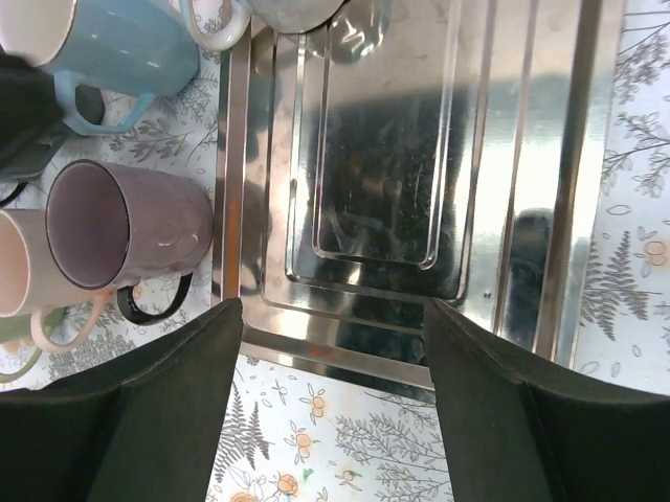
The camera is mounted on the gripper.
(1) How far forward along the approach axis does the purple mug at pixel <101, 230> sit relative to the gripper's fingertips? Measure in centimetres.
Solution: 14.2
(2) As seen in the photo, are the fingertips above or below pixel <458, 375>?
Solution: above
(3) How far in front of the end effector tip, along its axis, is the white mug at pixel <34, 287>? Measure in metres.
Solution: 0.100
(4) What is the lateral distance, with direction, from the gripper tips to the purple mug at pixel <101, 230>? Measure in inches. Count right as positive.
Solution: -7.3
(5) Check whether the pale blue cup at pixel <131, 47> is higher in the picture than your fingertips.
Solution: yes
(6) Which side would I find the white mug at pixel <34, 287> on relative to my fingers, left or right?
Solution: left
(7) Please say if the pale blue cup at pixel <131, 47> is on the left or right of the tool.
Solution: left
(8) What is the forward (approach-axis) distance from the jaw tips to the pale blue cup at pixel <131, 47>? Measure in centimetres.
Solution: 19.9
